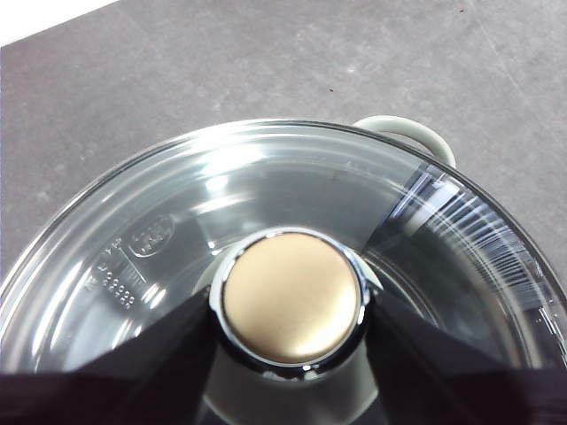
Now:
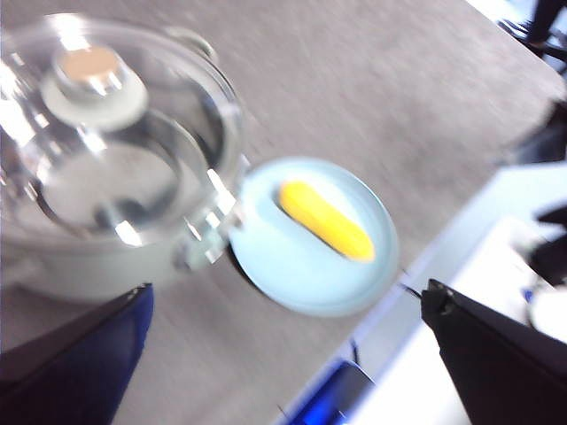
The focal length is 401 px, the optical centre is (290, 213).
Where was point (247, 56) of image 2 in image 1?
[443, 122]
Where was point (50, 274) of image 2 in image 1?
out of view
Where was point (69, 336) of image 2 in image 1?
on the gripper
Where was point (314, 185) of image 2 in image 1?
out of view
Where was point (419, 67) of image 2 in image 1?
out of view
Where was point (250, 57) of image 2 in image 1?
[448, 124]
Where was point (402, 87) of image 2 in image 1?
out of view
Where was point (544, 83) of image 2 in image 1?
out of view
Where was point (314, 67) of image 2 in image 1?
[549, 127]
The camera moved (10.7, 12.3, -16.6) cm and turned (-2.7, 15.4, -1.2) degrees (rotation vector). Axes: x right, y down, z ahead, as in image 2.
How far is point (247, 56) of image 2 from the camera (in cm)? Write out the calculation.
Same point in image 1: (443, 122)
Lens distortion: small
Without the rotation = (443, 122) rotated by (2.7, -15.4, 1.2) degrees = (331, 110)
Parallax in x = 331 − 247 = 84 px
Pixels from centre = 331 − 290 = 41 px
Depth = (focal length × move right − pixels from centre × move ahead) ÷ parallax = (401 × 10.7 − 41 × (-16.6)) ÷ 84 = (4290.7 − (-680.6)) ÷ 84 = 4971.3 ÷ 84 = 59.2 cm
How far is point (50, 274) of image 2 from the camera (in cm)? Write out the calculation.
Same point in image 1: out of view, so can't triangulate
Estimated depth ≈ 30.8 cm
